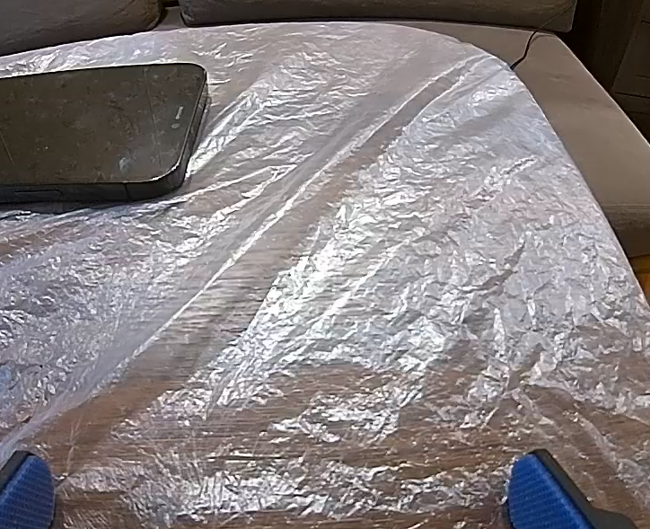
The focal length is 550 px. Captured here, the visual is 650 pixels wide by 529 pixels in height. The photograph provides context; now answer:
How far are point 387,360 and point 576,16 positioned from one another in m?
1.45

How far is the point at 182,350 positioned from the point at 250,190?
5.6cm

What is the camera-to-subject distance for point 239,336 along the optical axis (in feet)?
0.43

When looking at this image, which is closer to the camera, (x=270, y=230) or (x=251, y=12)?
(x=270, y=230)

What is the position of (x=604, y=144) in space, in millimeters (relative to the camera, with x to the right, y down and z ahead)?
(507, -226, 908)

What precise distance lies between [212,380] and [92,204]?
72 millimetres

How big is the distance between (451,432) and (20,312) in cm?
11.2

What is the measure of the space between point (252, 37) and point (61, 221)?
122mm

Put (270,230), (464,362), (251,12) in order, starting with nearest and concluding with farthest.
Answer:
(464,362) < (270,230) < (251,12)

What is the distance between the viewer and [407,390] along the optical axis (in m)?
0.12

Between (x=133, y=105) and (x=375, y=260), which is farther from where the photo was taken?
(x=133, y=105)

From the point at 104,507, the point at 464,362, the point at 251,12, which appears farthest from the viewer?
the point at 251,12

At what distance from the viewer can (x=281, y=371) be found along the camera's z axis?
0.410ft

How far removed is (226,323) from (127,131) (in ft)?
0.27

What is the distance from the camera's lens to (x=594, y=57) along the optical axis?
1.22m

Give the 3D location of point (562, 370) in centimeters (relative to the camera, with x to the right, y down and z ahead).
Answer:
(5.9, 2.5, 12.8)

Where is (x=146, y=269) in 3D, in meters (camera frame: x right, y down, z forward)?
(-0.047, 0.001, 0.142)

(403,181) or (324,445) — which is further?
(403,181)

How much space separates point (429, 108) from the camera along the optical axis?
0.20 m

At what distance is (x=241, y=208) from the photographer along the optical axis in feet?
0.52

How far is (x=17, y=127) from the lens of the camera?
17.3cm

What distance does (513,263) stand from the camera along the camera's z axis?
0.492ft

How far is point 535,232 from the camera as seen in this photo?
159 mm
